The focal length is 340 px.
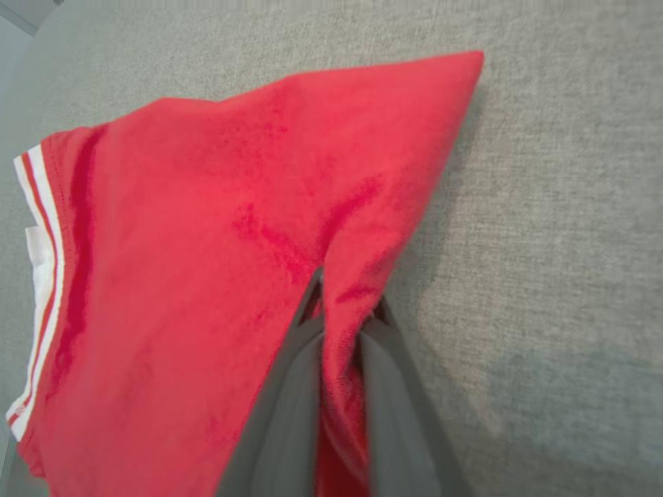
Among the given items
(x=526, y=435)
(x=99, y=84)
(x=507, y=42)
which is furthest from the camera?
(x=99, y=84)

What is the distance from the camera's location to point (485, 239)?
101 mm

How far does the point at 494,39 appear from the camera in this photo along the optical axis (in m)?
0.115

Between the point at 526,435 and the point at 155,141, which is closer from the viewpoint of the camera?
the point at 526,435

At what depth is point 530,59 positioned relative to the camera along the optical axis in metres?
0.108

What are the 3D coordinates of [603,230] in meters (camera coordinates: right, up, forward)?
(0.072, 0.005, 0.089)

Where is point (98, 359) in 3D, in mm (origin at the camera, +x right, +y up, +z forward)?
(-103, -49, 148)

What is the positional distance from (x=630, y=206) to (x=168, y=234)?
15.8 cm

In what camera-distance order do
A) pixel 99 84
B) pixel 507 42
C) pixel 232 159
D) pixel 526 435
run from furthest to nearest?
1. pixel 99 84
2. pixel 232 159
3. pixel 507 42
4. pixel 526 435

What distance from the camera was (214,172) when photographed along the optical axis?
140 mm

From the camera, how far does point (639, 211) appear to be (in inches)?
3.41

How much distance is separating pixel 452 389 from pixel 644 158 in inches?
3.23

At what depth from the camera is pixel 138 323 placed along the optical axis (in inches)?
5.48

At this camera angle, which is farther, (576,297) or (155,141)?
(155,141)

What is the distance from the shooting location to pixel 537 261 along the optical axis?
9.4cm

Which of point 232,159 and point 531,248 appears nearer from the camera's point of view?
point 531,248

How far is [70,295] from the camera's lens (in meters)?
0.164

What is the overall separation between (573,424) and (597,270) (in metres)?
0.040

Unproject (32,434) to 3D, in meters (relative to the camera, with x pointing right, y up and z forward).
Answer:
(-0.148, -0.093, 0.161)

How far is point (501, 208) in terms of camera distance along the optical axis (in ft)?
0.332

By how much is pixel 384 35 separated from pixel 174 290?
13.3 centimetres

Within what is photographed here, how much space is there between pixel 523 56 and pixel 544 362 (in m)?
0.095
